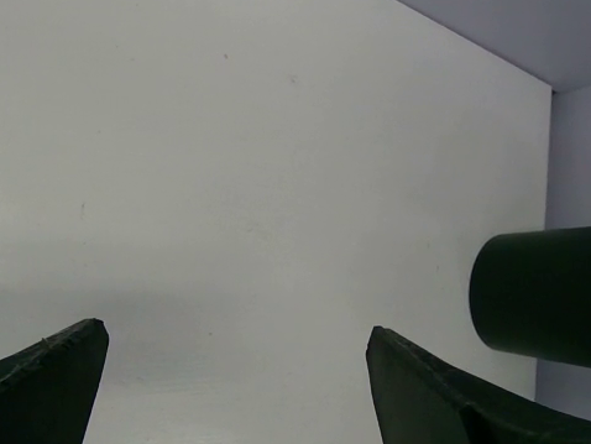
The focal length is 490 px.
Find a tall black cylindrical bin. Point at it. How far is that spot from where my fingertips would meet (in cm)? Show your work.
Where the fingertips would meet: at (234, 332), depth ≈ 14.9 cm
Tall black cylindrical bin: at (563, 298), depth ≈ 56.2 cm
Forward = object depth - fingertip depth = 56.2 - 14.9 = 41.3 cm
Right of the fingertips ≈ 36.6 cm
Down from the fingertips ≈ 0.8 cm
Straight-line distance = √(forward² + right² + down²) = √(41.3² + 36.6² + 0.8²) = 55.2 cm
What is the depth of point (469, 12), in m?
0.612
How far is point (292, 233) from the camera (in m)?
0.513
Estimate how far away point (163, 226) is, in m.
0.437
